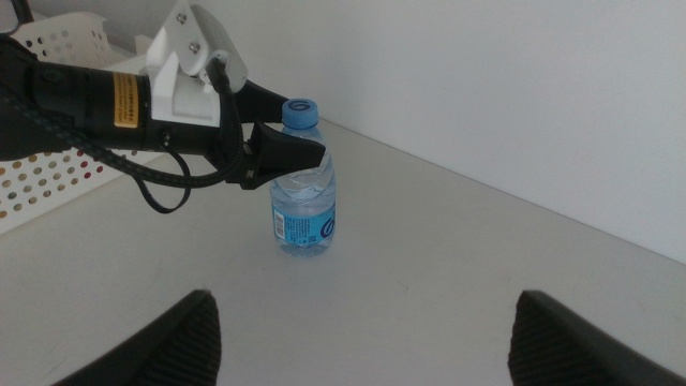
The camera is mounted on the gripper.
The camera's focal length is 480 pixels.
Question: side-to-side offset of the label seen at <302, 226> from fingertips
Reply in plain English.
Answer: 4.5 cm left, roughly.

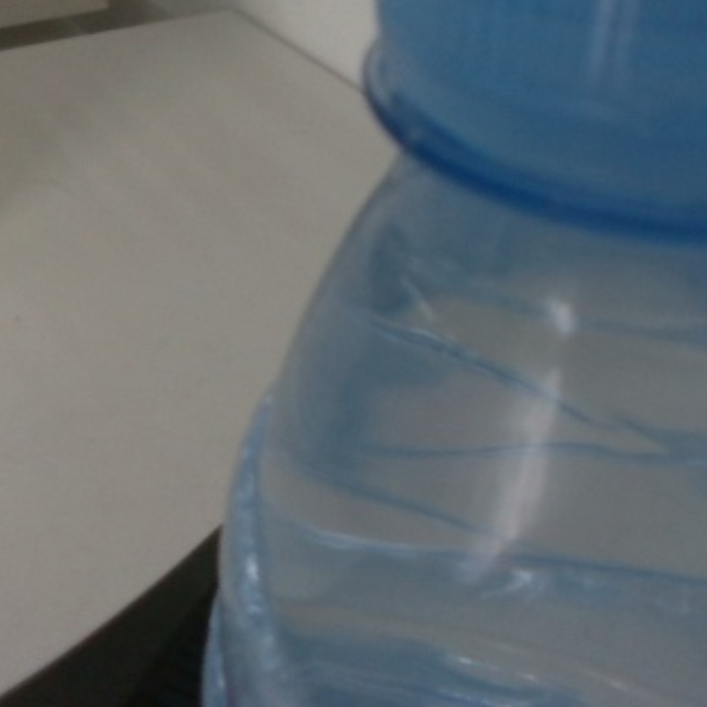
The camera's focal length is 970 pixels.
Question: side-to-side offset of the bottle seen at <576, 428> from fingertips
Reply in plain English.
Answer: 2.8 cm right, roughly.

